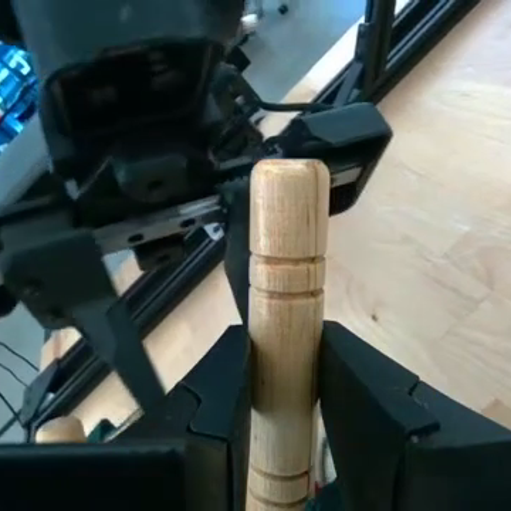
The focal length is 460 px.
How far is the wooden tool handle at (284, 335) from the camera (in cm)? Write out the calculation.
True size ≈ 1.4 cm
Opposite edges: (250, 335), (319, 336)
Size in the image = √((319 − 250)² + (336 − 335)²) = 69 px
Distance = focal length × true size ÷ size in the image = 460 × 1.4 ÷ 69 = 9.3 cm
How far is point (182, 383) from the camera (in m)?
0.075
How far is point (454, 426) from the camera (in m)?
0.060
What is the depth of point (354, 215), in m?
0.380
